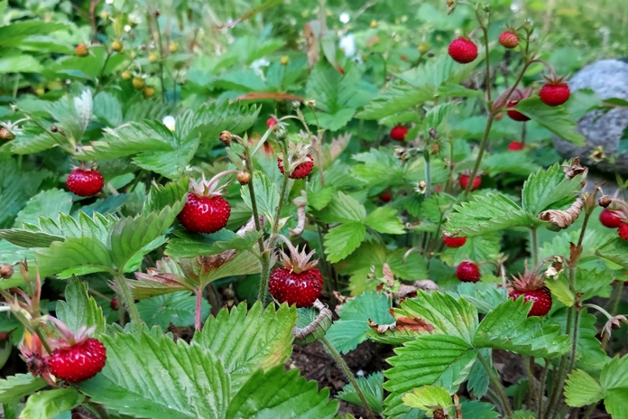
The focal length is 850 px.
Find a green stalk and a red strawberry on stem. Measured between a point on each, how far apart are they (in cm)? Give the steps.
Green stalk: at (128, 298), depth ≈ 24.1 cm
Red strawberry on stem: at (296, 278), depth ≈ 23.8 cm
Offset across the image ≈ 4.8 cm
Depth offset = 24.1 − 23.8 = 0.3 cm
Straight-line distance = √(offset across the image² + depth offset²) = √(4.8² + 0.3²) = 4.8 cm
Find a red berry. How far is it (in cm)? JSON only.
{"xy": [78, 360], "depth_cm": 19.7}
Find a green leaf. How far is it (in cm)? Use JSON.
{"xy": [249, 339], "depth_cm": 23.4}
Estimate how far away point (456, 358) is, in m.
0.239
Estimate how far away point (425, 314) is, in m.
0.247
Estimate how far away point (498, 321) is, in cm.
24.0
